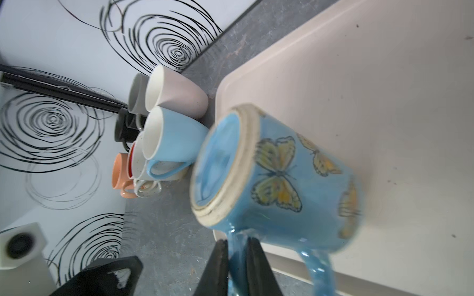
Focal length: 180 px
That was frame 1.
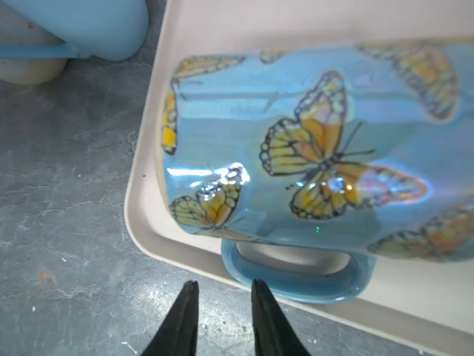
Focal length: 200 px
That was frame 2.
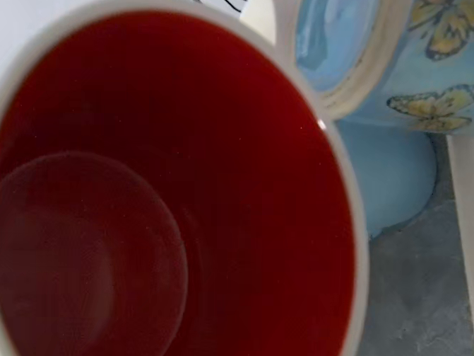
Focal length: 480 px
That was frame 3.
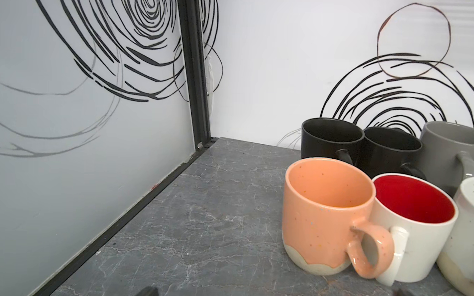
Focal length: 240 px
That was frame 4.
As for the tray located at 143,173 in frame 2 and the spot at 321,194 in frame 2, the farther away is the tray located at 143,173 in frame 2.
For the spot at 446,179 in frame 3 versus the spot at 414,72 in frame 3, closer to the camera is the spot at 414,72 in frame 3.
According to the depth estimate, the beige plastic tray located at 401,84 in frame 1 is 153 millimeters from the camera.
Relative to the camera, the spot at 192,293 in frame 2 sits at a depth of 81 millimeters.
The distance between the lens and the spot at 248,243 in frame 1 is 87 millimeters.
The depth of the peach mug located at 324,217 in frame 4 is 197 millimeters.
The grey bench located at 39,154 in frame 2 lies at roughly 179 millimeters from the camera.
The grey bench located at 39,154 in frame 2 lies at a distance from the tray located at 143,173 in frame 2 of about 119 millimeters.
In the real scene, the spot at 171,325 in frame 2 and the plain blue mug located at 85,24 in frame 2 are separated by 171 millimeters, point to point.
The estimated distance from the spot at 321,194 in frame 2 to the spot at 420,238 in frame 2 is 34 millimeters.
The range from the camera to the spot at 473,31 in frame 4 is 354 millimeters.
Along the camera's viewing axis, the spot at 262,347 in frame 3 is 110 millimeters out.
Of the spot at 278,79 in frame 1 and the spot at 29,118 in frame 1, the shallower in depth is the spot at 278,79 in frame 1.
